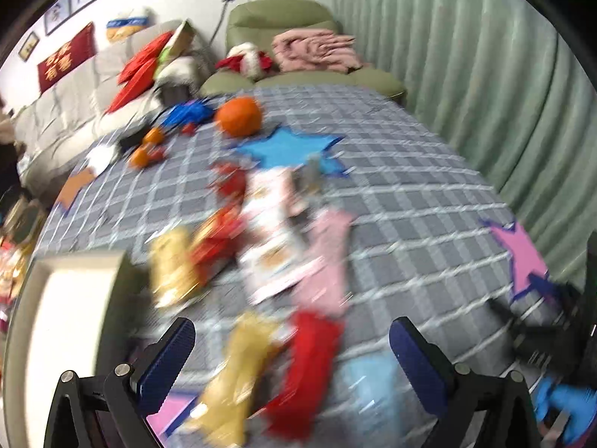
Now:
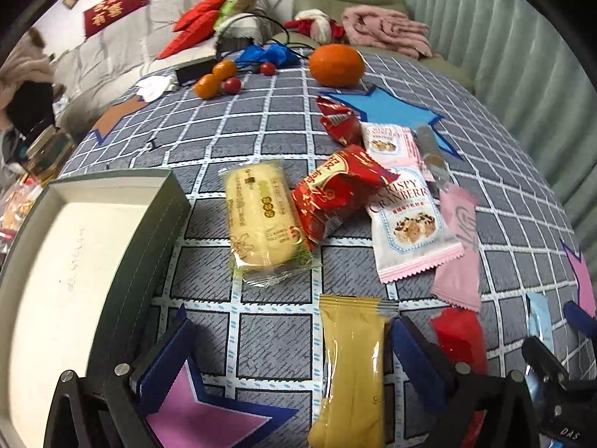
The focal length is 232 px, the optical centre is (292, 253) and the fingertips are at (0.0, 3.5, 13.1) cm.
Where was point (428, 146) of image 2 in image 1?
[310, 177]
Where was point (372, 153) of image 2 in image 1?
[249, 203]
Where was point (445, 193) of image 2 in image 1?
[315, 219]
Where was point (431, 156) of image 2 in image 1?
[310, 186]
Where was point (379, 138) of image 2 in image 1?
[257, 187]
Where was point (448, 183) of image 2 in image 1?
[320, 209]
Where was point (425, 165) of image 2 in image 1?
[298, 198]
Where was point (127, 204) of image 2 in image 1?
[93, 272]
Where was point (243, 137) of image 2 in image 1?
[167, 207]
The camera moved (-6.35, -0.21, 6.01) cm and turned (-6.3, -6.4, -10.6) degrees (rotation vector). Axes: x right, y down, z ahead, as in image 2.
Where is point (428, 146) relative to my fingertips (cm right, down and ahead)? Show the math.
Same point in image 1: (310, 177)
Lens distortion: too large to triangulate
Estimated depth: about 16.7 cm
Right of the camera: about 12.4 cm
Down from the camera: about -9.8 cm
Offset = (right, down, depth) - fingertips = (12.4, -9.8, 16.7) - (0.0, 3.5, 13.1) = (12.4, -13.3, 3.6) cm
Would closing now pinch that exact spot? no
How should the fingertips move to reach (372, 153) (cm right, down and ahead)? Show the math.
Same point in image 1: (249, 203)
Lens distortion: too large to triangulate
Estimated depth: about 15.2 cm
Right of the camera: about 5.9 cm
Down from the camera: about -7.4 cm
Offset = (right, down, depth) - fingertips = (5.9, -7.4, 15.2) - (0.0, 3.5, 13.1) = (5.9, -10.9, 2.1) cm
Would closing now pinch that exact spot? no
